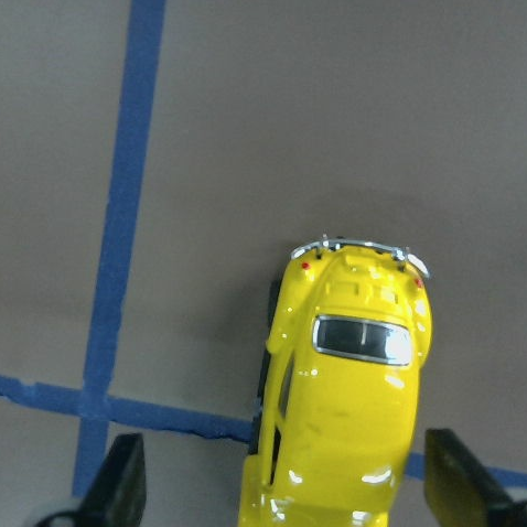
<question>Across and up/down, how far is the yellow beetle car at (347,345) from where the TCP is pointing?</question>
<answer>1.6 centimeters right, 3.8 centimeters up</answer>
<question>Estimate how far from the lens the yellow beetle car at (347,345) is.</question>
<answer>13.8 centimeters</answer>
